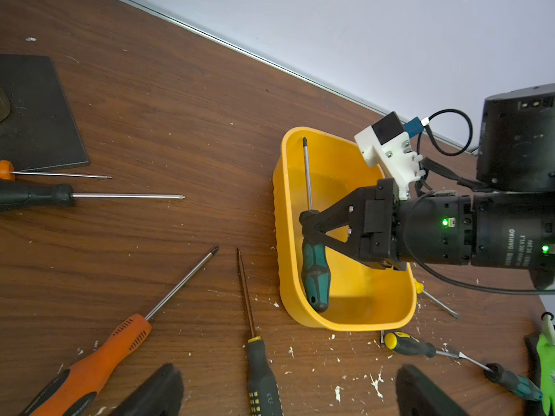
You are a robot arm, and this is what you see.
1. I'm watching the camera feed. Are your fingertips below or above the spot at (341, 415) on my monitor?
above
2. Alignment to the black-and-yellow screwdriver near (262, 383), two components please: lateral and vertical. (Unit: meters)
left by 0.021 meters, down by 0.134 meters
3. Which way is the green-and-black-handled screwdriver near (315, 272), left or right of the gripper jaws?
right
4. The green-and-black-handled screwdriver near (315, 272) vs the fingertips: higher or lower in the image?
higher
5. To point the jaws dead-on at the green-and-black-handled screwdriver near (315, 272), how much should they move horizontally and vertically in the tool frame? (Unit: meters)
right by 0.033 meters, down by 0.074 meters
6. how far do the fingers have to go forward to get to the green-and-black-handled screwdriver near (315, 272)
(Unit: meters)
0.156 meters
